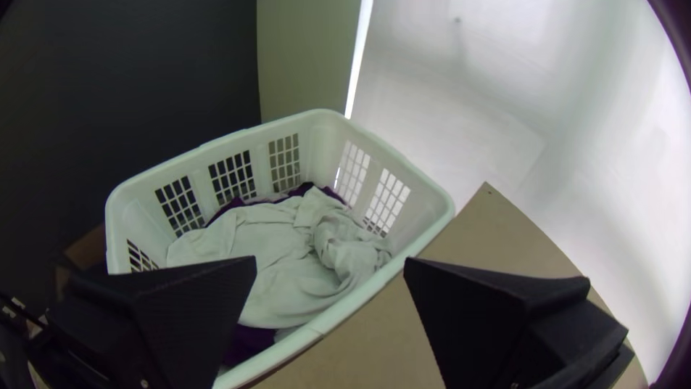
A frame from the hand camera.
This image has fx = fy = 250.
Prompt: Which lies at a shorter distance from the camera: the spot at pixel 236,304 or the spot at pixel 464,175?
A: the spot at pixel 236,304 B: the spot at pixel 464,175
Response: A

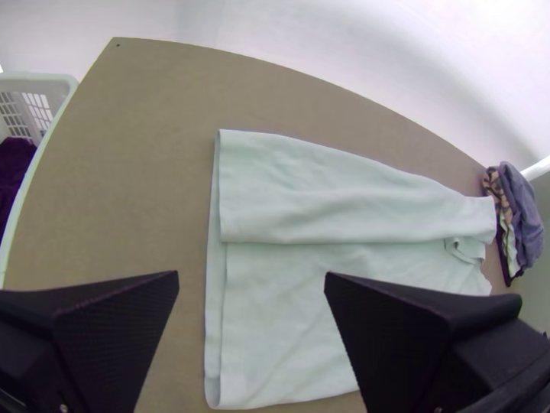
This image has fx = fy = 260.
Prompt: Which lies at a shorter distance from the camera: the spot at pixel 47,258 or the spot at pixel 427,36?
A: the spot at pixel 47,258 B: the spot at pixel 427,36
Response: A

